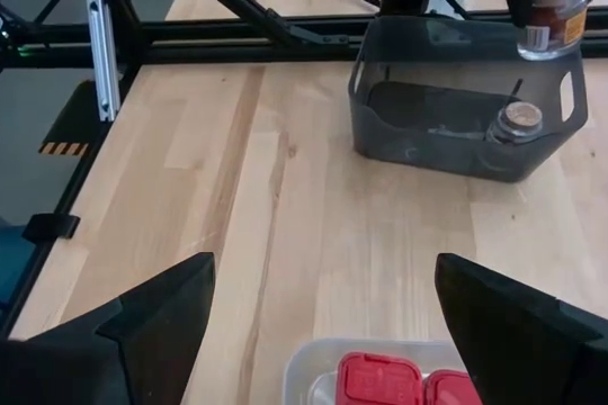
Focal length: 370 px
gripper-frame in-plane end effector move to the red box at (377, 378) - 3.9 centimeters to the right; 11.0 centimeters down
the red box at (377, 378) distance along gripper axis - 6.2 centimeters
